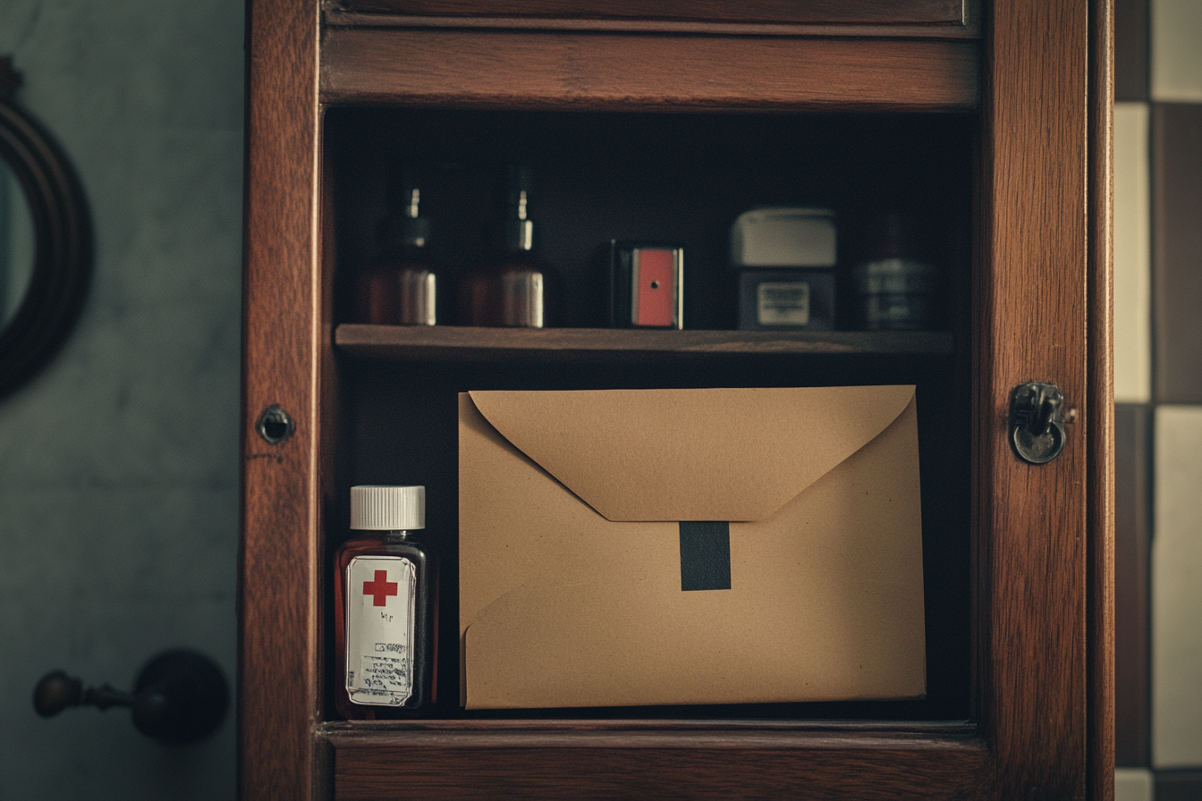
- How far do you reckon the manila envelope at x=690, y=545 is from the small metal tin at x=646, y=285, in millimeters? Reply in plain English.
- The manila envelope at x=690, y=545 and the small metal tin at x=646, y=285 sit about 145mm from each other.
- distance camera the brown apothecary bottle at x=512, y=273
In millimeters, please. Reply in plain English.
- The brown apothecary bottle at x=512, y=273 has a depth from the camera of 523mm.
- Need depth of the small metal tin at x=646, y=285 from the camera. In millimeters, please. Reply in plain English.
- Seen from the camera, the small metal tin at x=646, y=285 lies at a depth of 521mm.
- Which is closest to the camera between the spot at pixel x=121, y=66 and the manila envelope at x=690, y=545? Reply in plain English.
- The spot at pixel x=121, y=66 and the manila envelope at x=690, y=545 differ in depth, and the closer of them is the manila envelope at x=690, y=545.
